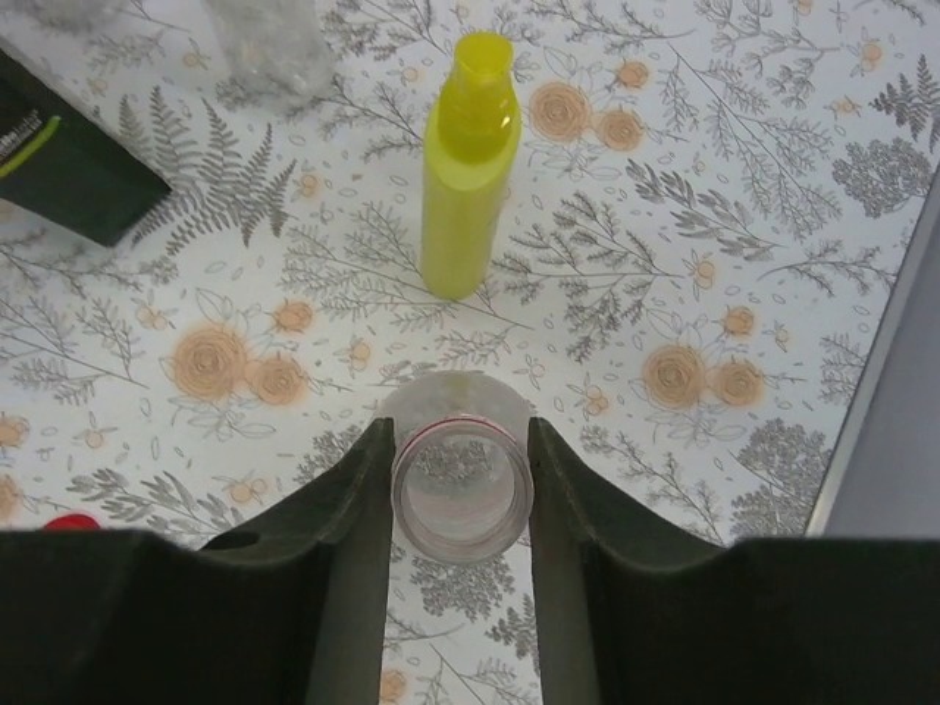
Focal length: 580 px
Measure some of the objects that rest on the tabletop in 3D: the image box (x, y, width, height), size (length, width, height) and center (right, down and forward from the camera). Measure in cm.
yellow bottle: [420, 32, 101, 268]; [3.2, 3.1, 20.8]; [-0.5, -5.5, 24.9] cm

